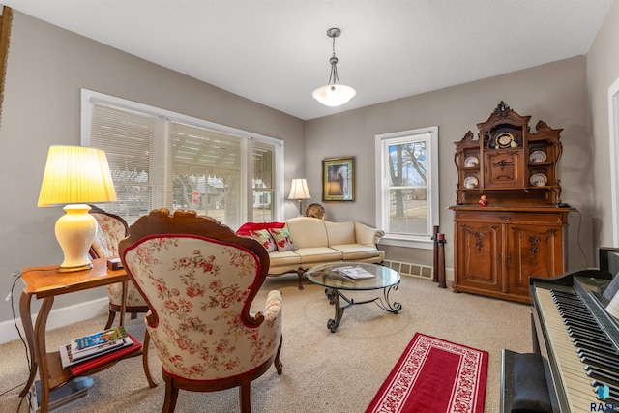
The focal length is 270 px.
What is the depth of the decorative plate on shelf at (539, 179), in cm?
316.4
